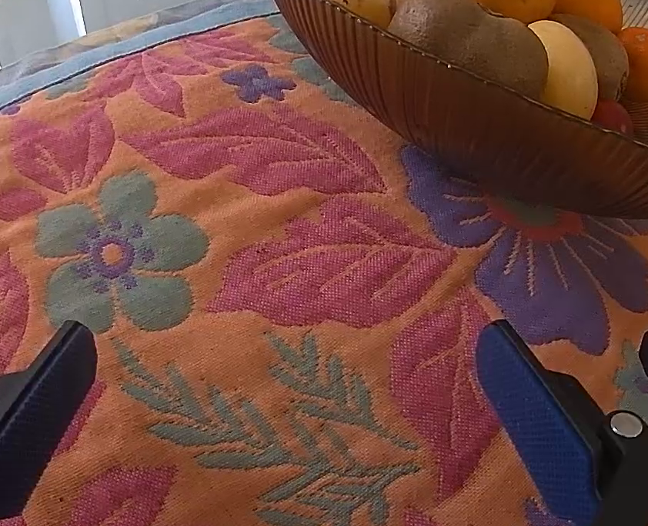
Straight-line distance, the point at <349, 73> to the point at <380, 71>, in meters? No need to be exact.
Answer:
0.02
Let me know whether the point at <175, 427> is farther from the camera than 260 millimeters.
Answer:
No
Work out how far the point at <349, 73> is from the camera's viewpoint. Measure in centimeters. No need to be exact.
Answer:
13
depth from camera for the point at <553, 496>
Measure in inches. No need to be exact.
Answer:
3
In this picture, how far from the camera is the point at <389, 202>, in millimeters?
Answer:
168
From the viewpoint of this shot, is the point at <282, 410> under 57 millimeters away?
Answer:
No
